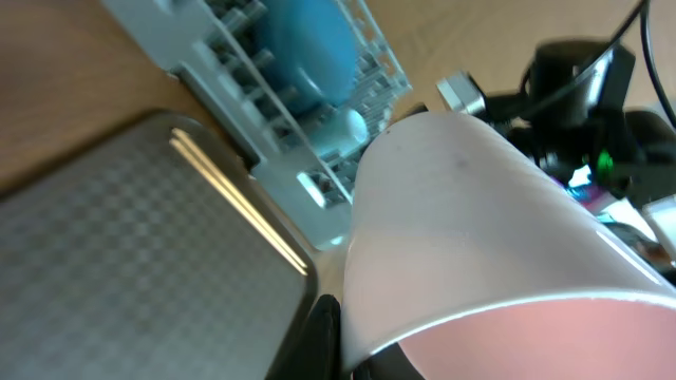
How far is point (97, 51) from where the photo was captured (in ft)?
1.12

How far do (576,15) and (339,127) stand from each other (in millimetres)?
619

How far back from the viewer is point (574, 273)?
61 mm

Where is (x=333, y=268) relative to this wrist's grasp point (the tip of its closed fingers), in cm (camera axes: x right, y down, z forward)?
(-1.1, 8.8, 44.1)

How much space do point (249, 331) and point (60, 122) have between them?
274 millimetres

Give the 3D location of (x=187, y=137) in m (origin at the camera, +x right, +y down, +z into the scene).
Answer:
(-0.176, -0.061, 0.393)

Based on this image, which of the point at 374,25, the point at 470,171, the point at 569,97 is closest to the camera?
the point at 470,171

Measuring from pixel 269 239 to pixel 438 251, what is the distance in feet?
1.30

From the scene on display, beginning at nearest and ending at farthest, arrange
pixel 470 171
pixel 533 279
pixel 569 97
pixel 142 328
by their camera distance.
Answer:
pixel 533 279 → pixel 470 171 → pixel 569 97 → pixel 142 328

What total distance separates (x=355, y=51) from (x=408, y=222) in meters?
0.53

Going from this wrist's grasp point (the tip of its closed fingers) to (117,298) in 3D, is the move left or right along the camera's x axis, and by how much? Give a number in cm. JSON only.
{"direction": "left", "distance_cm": 18.9}

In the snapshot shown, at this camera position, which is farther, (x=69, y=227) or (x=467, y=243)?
(x=69, y=227)

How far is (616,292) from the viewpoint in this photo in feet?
0.19

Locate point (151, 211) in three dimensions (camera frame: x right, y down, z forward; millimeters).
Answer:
(-186, 21, 336)

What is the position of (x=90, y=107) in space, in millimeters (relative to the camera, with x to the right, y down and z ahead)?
(-236, -79, 320)

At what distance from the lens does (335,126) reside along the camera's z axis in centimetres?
48.9

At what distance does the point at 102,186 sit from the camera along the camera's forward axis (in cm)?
30.8

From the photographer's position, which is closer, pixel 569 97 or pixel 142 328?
pixel 569 97

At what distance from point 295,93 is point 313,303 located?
0.28 metres

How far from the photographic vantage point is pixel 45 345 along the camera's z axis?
0.24 meters

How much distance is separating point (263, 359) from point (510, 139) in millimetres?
345

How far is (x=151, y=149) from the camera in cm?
35.5

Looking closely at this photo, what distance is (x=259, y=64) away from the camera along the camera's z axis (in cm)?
43.9

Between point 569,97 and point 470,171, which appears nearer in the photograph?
point 470,171

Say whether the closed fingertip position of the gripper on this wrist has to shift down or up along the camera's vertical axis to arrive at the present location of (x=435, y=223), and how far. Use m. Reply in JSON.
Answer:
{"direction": "up", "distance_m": 0.026}

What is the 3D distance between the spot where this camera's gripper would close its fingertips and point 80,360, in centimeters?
27.2

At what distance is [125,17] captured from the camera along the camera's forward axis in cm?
36.5
